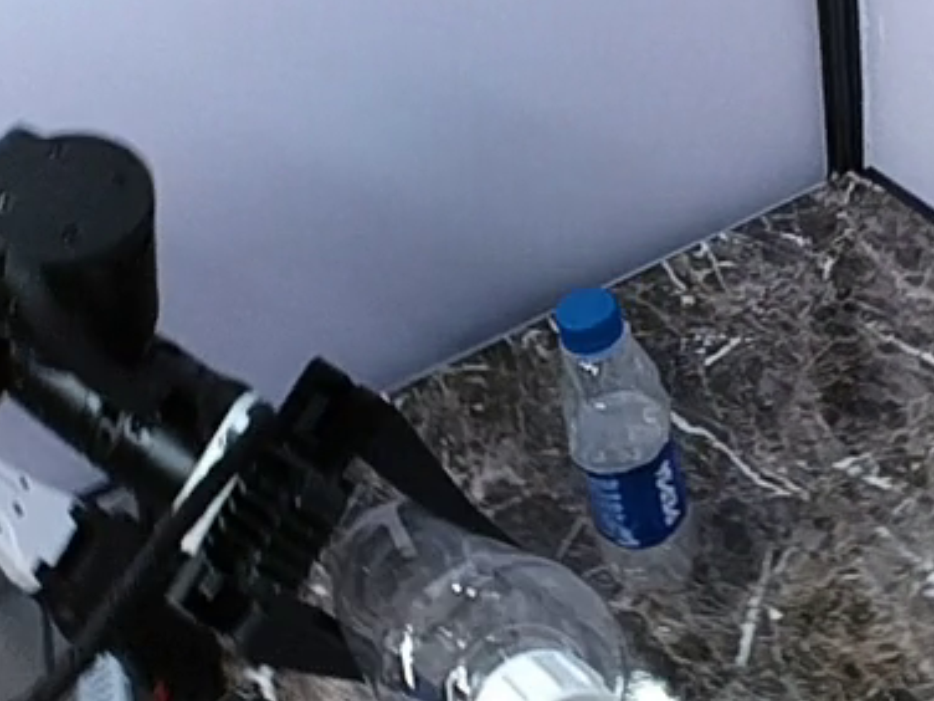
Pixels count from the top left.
Q1. Sorting objects by depth in ascending order, with depth measured from the camera, which comes last, the blue cap at (587,319) or the bottle at (488,655)?
A1. the blue cap

Q2. If a point cloud filter discards everything nearer than a cutoff distance, which of the bottle at (488,655) or the blue cap at (587,319) could survive while the other is cut?
A2. the blue cap

